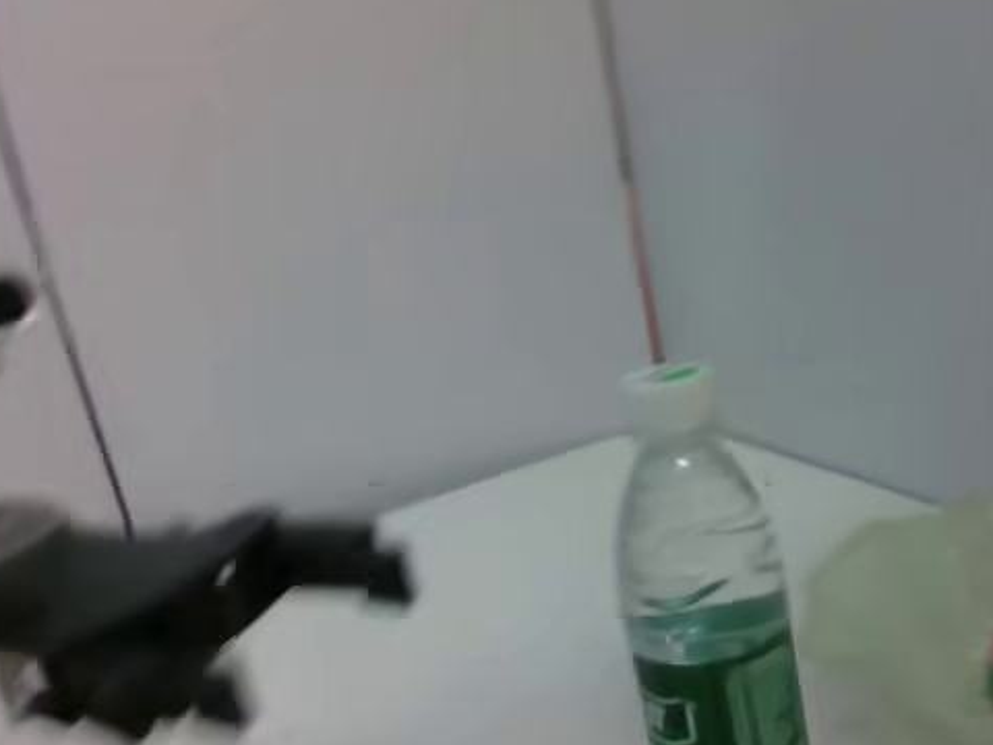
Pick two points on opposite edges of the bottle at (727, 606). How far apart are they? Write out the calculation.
True size ≈ 5.7 cm
Opposite edges: (625, 622), (787, 598)
Apparent size = √((787 - 625)² + (622 - 598)²) = 164 px
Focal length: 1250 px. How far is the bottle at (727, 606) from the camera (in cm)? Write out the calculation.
Distance from the camera = focal length · true size / apparent size = 1250 · 5.7 / 164 = 43.4 cm
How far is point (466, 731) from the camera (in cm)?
58.1
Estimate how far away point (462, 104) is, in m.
0.88
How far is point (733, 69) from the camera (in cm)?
78.7
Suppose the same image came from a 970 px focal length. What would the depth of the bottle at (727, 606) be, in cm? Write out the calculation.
Distance from the camera = focal length · true size / apparent size = 970 · 5.7 / 164 = 33.7 cm
